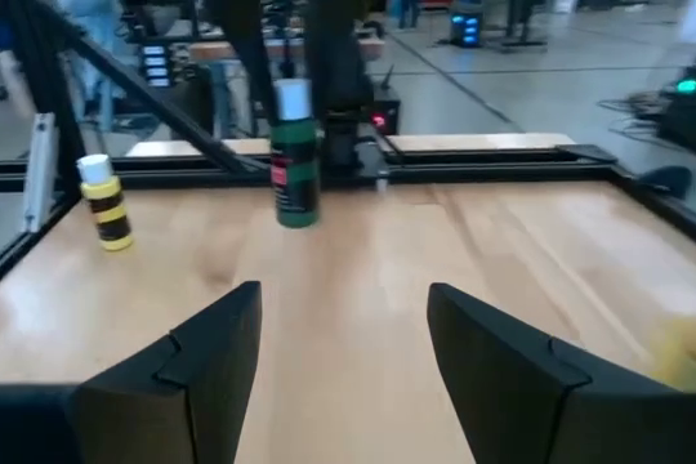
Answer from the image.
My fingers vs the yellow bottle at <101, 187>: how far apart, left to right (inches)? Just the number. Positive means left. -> +8.6
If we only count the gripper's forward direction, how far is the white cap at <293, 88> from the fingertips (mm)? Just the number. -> 175
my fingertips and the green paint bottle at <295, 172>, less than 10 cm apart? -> no
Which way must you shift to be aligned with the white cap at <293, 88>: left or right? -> left
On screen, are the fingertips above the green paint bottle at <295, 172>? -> no
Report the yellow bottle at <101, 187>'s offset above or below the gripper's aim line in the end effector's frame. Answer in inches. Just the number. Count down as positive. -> +2.0
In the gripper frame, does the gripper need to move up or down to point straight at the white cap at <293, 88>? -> up
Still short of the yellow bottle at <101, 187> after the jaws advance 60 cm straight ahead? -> no
